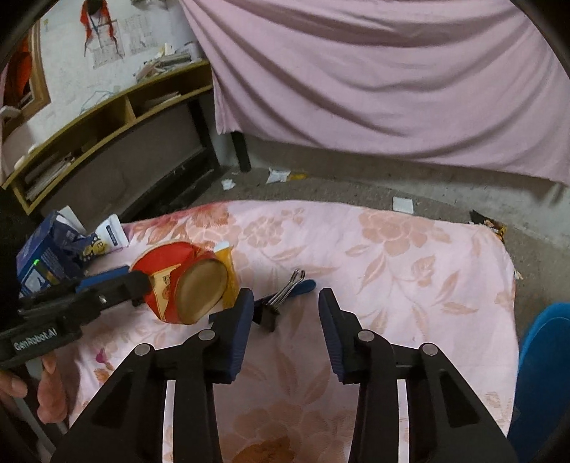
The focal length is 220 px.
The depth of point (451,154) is 59.5 cm.
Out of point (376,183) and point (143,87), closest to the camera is point (143,87).
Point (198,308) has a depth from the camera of 12.5 cm.
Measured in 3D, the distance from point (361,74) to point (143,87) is 81.5 cm.
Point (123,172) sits 87.8 cm from the camera.
